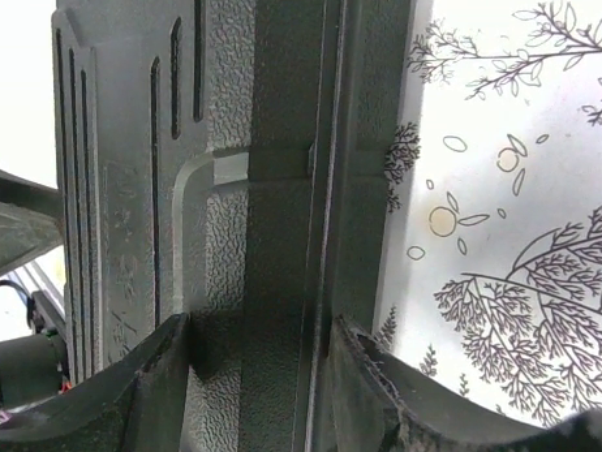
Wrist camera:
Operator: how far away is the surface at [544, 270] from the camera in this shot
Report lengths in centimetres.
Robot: It's roughly 13.3 centimetres from the lens.
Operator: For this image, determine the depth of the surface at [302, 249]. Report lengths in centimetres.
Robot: That's 13.0 centimetres.
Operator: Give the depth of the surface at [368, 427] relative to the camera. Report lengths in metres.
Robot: Somewhere near 0.098 metres.
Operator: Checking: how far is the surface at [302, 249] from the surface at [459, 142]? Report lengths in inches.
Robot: Just about 2.2 inches.
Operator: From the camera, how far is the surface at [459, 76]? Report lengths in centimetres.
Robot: Maybe 14.7 centimetres.
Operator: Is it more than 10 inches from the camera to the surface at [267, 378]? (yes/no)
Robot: No
